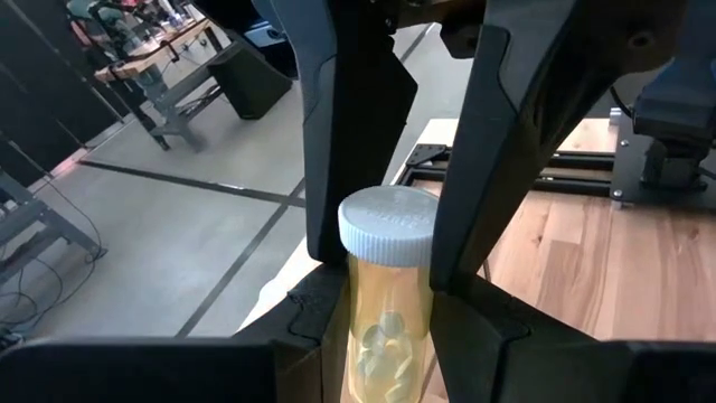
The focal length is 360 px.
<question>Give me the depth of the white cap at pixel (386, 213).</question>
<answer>approximately 8.9 centimetres</answer>
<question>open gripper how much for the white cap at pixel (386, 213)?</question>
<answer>approximately 2.2 centimetres</answer>
